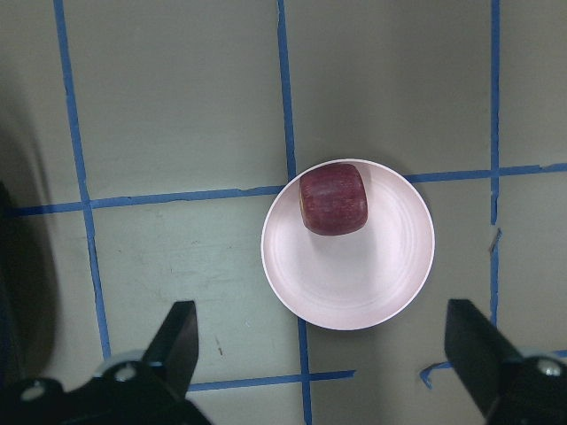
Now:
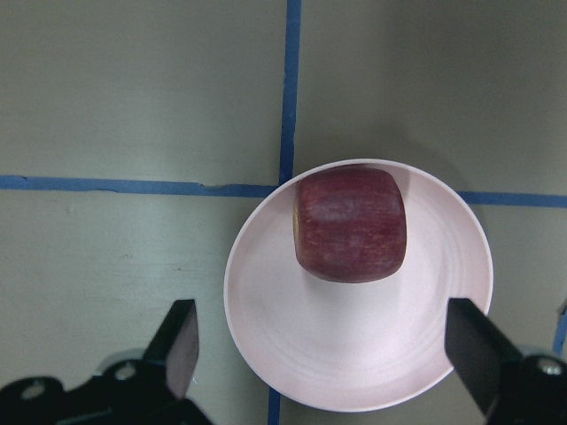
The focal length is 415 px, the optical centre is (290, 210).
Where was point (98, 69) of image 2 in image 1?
[171, 126]
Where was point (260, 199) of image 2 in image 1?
[277, 193]
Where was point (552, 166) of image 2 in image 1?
[463, 151]
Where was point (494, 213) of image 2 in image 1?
[431, 187]
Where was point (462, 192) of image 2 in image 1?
[407, 175]
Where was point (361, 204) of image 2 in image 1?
[336, 183]
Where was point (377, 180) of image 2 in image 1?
[345, 168]
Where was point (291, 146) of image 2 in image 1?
[293, 159]
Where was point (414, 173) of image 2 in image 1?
[371, 165]
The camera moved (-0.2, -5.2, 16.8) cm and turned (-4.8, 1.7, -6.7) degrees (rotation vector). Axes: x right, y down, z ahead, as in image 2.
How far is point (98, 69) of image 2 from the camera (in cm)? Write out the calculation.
Same point in image 1: (171, 126)
Lens distortion: small
With the camera's turn undone = (171, 126) rotated by (4.8, -1.7, 6.7) degrees = (168, 74)
Disparity in x = 168 − 98 = 70 px
Pixels from centre = 168 − 290 = -122 px
Depth = (focal length × move right − pixels from centre × move ahead) ÷ disparity = (415 × (-0.2) − (-122) × 16.8) ÷ 70 = (-83 − (-2049.6)) ÷ 70 = 1966.6 ÷ 70 = 28.1 cm
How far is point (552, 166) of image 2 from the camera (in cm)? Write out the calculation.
Same point in image 1: (463, 151)
Lens distortion: small
With the camera's turn undone = (463, 151) rotated by (4.8, -1.7, 6.7) degrees = (459, 136)
Disparity in x = 459 − 552 = -93 px
Pixels from centre = 459 − 290 = 169 px
Depth = (focal length × move right − pixels from centre × move ahead) ÷ disparity = (415 × (-0.2) − 169 × 16.8) ÷ (-93) = (-83 − 2839.2) ÷ (-93) = -2922.2 ÷ (-93) = 31.4 cm
